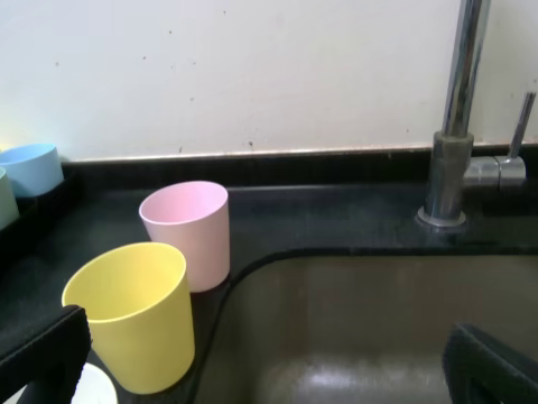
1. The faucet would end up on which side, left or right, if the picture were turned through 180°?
left
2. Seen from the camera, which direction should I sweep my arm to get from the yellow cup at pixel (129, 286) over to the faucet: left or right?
right
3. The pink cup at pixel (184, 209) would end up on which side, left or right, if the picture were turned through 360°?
left
